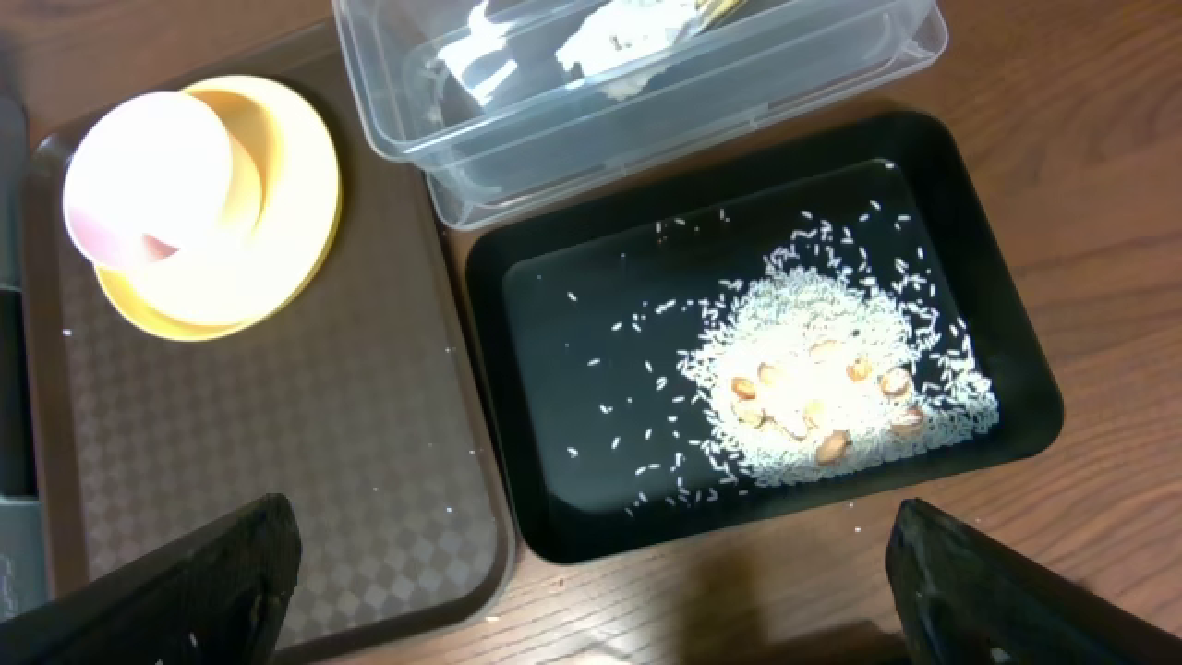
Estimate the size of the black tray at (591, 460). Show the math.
Physical size: about 28.1 cm
Edges: (487, 399), (1006, 273)
Apparent size = sqrt((1006 - 487)^2 + (399 - 273)^2) = 534 px
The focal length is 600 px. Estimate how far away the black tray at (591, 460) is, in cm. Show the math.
Distance from the camera = focal length * physical size / apparent size = 600 * 28.1 / 534 = 31.6 cm
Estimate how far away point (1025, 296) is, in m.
0.32
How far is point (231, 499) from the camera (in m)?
0.38
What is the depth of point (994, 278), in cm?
30.4
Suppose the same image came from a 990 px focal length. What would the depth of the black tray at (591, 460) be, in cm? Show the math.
Distance from the camera = focal length * physical size / apparent size = 990 * 28.1 / 534 = 52.1 cm
